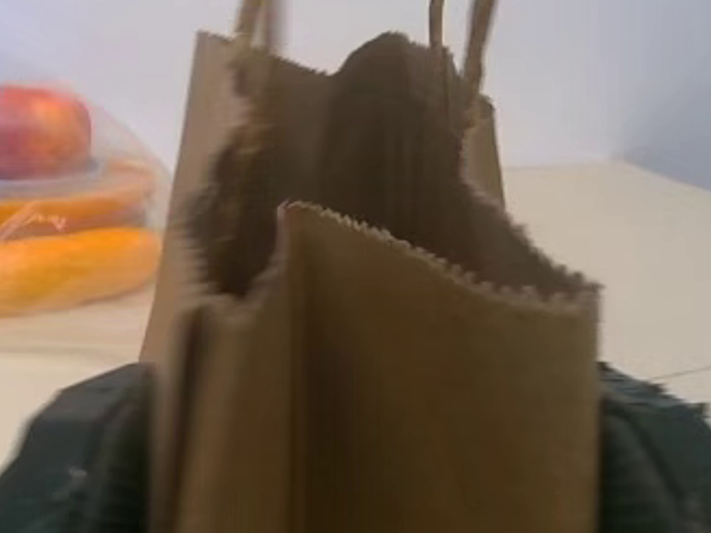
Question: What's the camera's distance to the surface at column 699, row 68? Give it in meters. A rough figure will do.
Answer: 0.85 m

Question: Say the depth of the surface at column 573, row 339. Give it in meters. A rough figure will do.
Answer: 0.07 m

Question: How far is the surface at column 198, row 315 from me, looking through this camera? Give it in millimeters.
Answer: 71 mm

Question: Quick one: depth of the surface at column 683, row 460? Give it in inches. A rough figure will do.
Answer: 3 in

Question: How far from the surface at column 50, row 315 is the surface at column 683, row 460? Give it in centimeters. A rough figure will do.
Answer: 39 cm

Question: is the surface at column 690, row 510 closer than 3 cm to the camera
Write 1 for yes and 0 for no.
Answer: 0

